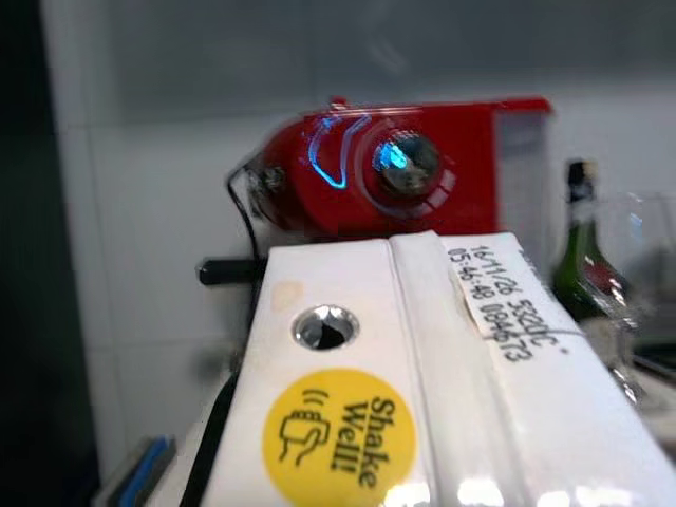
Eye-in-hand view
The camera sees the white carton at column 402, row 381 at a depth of 63 mm.
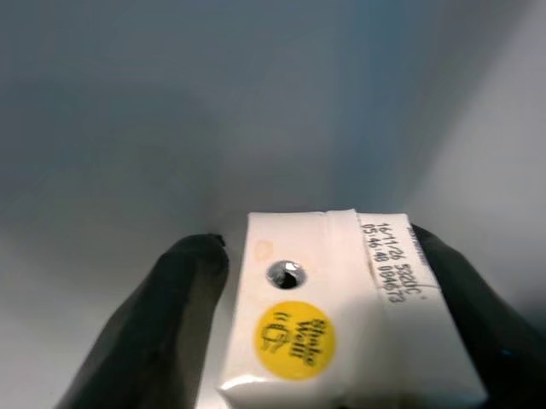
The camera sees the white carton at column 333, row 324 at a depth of 62 mm.
